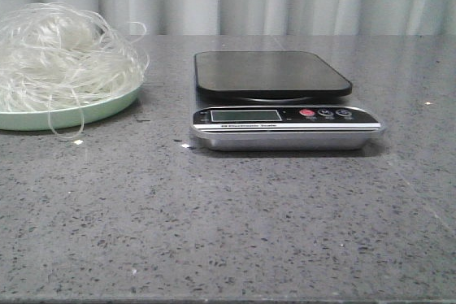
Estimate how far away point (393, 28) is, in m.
0.815
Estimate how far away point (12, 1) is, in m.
0.749
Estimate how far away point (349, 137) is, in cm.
28.9
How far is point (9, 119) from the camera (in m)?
0.326
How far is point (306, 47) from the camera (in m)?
0.834
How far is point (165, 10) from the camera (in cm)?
81.9
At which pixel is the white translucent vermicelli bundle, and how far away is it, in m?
(46, 57), 0.343 m
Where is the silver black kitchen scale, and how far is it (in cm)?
(267, 101), 34.3 cm
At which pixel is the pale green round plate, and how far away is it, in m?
(28, 106), 0.344 m
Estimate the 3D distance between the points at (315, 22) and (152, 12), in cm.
33.2
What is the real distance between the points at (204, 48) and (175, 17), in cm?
10.7
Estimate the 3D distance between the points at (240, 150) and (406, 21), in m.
0.641
